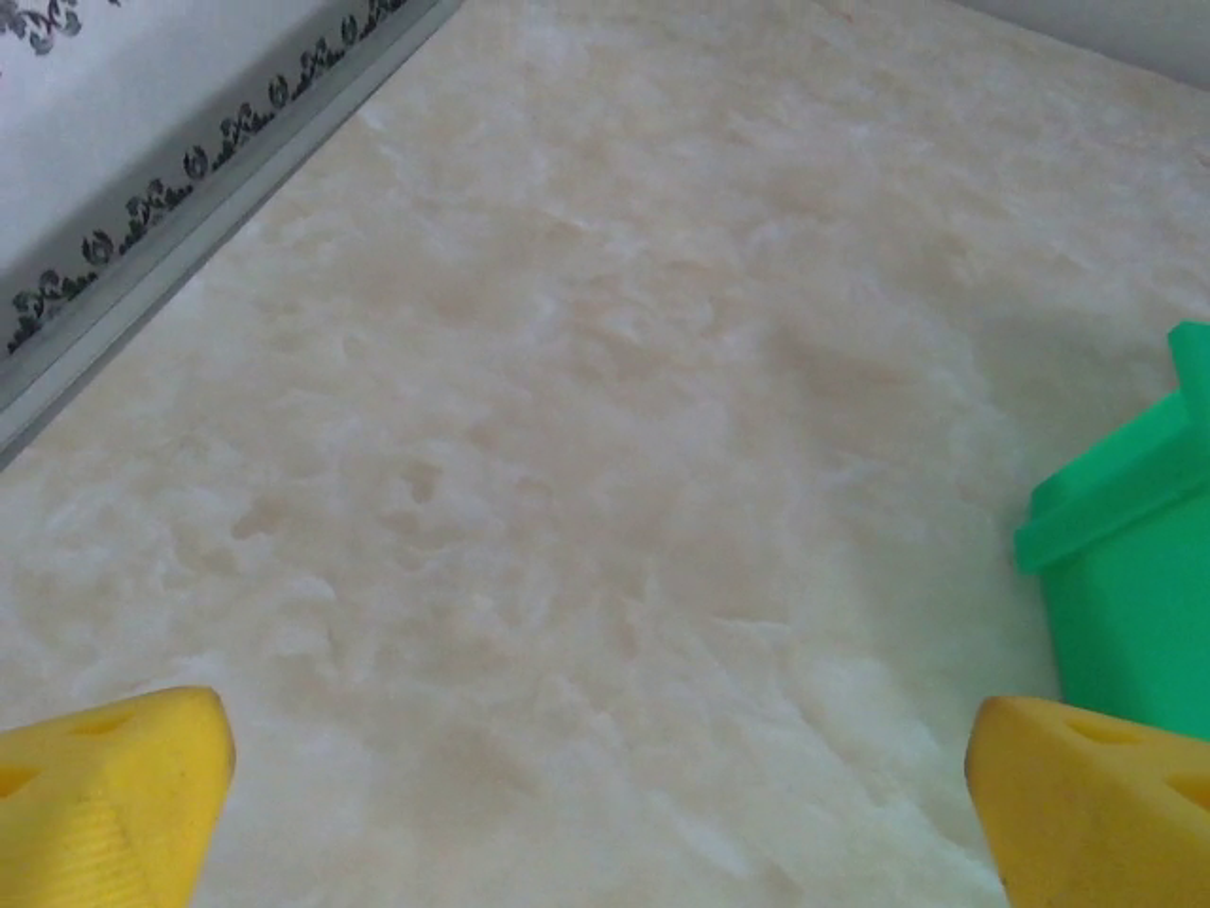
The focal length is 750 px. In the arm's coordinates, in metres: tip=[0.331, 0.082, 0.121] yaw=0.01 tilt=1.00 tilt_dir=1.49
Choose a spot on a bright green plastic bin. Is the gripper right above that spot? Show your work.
Bright green plastic bin: at (1116, 538)
Where the gripper would land: (536, 813)
Offset right in the picture ~ 0.150 m
Offset up in the picture ~ 0.067 m
Picture right, in the arm's axes = (cos(yaw), sin(yaw)) = (cos(0.01), sin(0.01)) = (1.000, 0.010)
Picture up, in the arm's axes = (-sin(yaw), cos(yaw)) = (-0.010, 1.000)
Move = offset right * picture right + offset up * picture up = 0.150 * (1.000, 0.010) + 0.067 * (-0.010, 1.000) = (0.149, 0.069) m
New position = tip + move = (0.331, 0.082) + (0.149, 0.069) = (0.480, 0.151) m
Distance to move = sqrt(0.149**2 + 0.069**2) = 0.164 m
Lined up (within 0.02 m)? 0.164 >= 0.02, so no
